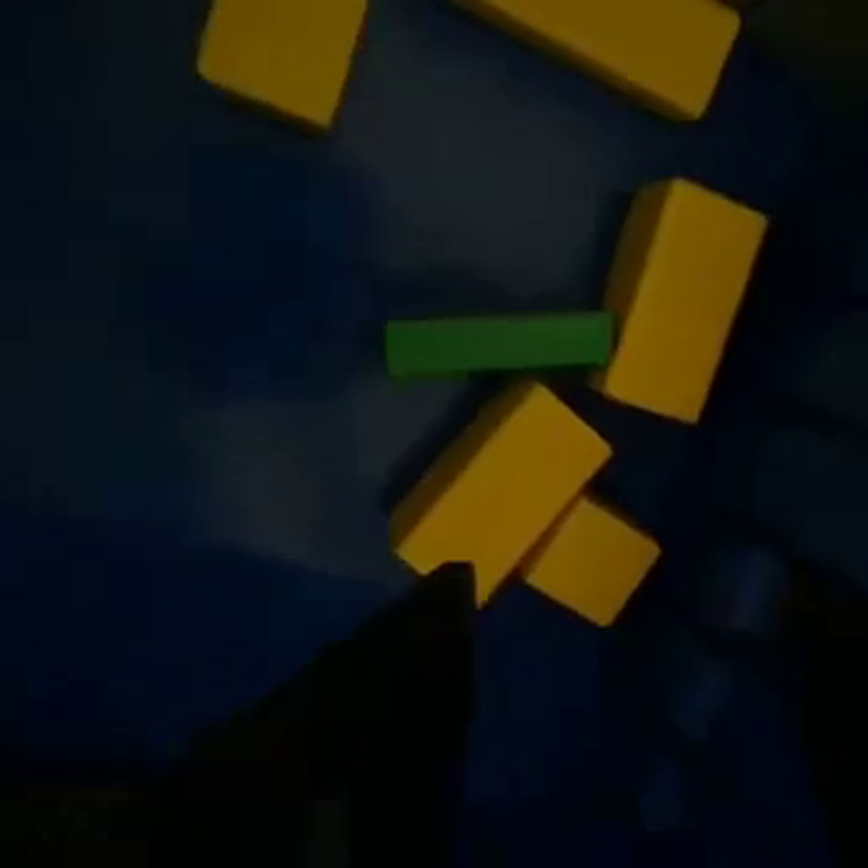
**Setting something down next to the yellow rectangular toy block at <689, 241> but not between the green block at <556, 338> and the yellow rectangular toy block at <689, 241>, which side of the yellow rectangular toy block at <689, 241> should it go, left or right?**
Right

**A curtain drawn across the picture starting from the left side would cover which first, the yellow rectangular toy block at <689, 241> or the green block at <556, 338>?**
The green block

